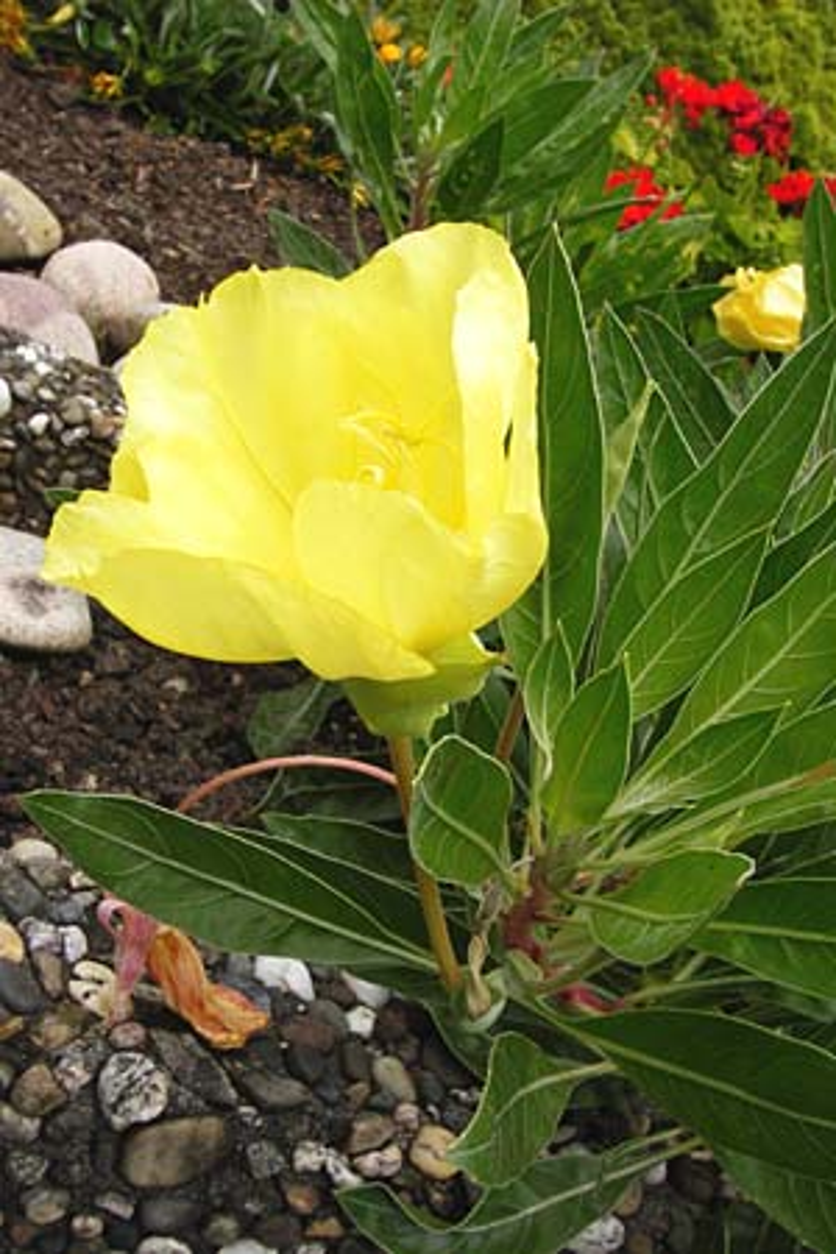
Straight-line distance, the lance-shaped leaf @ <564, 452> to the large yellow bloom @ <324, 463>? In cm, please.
Just about 11.5 centimetres.
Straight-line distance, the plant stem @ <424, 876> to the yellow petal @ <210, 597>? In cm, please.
Just about 13.7 centimetres.
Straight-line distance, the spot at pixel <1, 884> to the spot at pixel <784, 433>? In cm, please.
Just about 25.4 centimetres.
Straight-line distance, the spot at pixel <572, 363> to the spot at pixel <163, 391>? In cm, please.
Just about 13.6 centimetres.
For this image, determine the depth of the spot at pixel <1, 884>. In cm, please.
Maybe 79.2 centimetres.
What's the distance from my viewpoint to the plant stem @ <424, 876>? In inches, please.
That's 24.6 inches.
